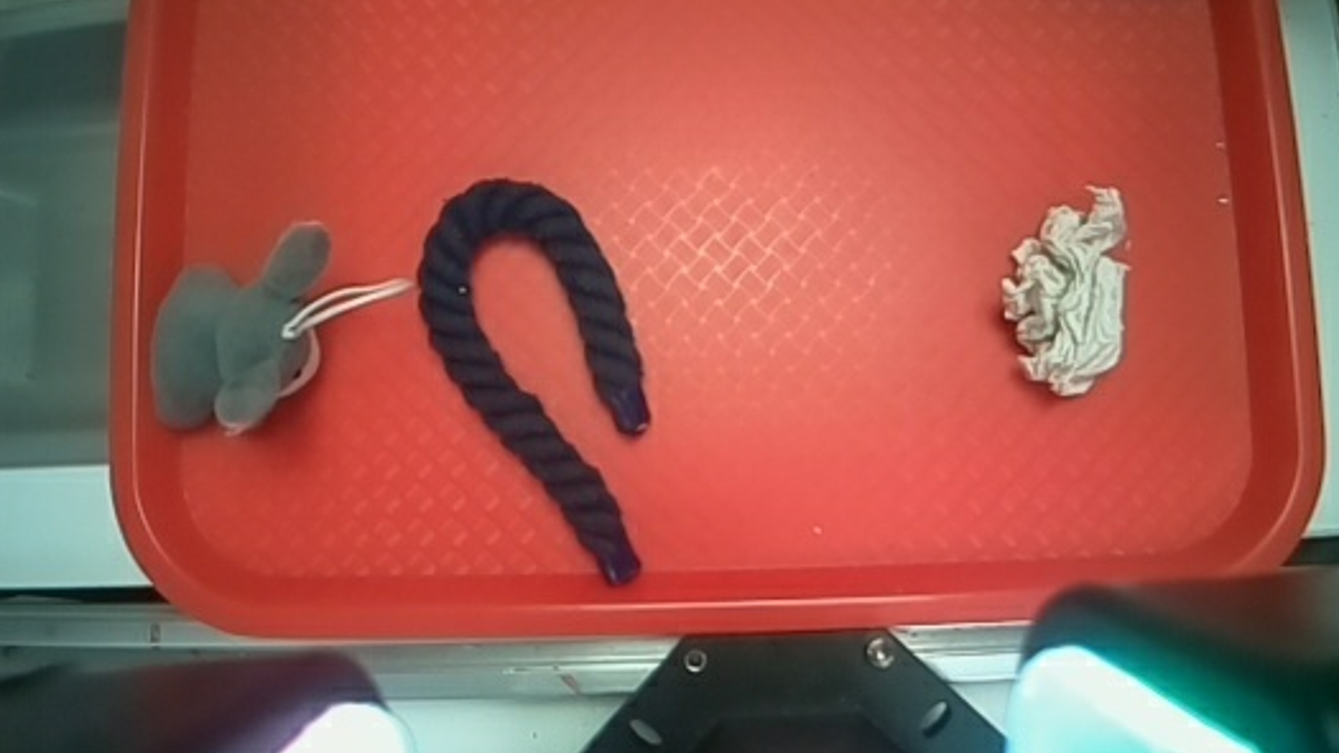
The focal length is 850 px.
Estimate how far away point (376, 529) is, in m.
0.282
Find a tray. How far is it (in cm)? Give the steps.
Pixel: (707, 578)
Endpoints: (121, 214), (1302, 214)
Span in the image = 1302 - 121 = 1181 px
Physical span ≈ 40.5 cm
Distance from the camera = focal length × physical span / span in the image = 850 × 40.5 / 1181 = 29.1 cm
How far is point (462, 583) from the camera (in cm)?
27.8
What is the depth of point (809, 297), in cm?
28.7
